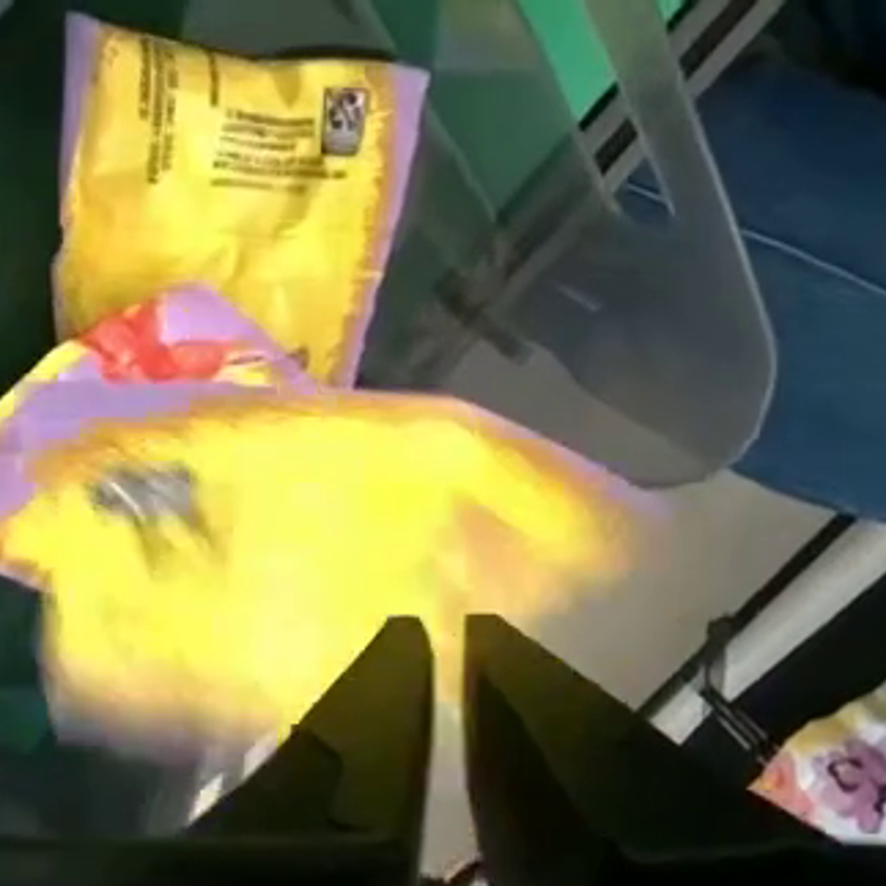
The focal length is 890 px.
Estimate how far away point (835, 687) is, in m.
1.719
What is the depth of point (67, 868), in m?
0.035
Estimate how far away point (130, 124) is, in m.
0.157
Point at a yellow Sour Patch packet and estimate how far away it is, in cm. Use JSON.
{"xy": [231, 154], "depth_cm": 16.8}
